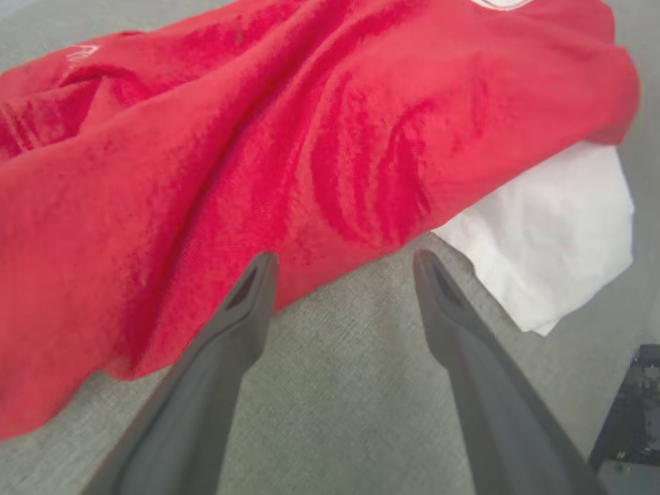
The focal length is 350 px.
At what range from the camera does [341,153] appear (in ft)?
0.546

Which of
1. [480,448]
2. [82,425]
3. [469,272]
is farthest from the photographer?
[469,272]

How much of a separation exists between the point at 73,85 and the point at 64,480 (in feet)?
0.596

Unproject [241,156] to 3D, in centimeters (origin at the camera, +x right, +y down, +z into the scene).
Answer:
(-4.2, -4.4, 16.6)

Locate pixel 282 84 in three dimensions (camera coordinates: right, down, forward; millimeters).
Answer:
(-25, -85, 178)

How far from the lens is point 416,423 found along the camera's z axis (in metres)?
0.150

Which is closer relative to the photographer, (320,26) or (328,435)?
(328,435)

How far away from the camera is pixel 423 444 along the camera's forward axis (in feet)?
0.484

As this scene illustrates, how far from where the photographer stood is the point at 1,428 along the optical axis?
12.2 cm

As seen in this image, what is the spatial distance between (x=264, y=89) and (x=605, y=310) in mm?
212

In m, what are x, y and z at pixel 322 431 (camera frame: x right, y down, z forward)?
(-0.003, 0.077, 0.146)

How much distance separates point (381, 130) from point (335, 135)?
0.023 meters

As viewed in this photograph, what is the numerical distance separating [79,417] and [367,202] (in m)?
0.148

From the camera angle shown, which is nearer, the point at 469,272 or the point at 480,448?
the point at 480,448

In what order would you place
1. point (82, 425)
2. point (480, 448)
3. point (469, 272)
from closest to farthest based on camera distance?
point (480, 448)
point (82, 425)
point (469, 272)

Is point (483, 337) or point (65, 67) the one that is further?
point (65, 67)

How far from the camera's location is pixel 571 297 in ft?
0.498

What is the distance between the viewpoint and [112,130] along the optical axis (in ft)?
0.453

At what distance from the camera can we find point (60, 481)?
13.2cm

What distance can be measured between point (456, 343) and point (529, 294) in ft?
0.362

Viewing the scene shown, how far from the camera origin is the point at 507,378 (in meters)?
0.061

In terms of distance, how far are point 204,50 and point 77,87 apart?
0.069m

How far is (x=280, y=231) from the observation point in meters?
0.160
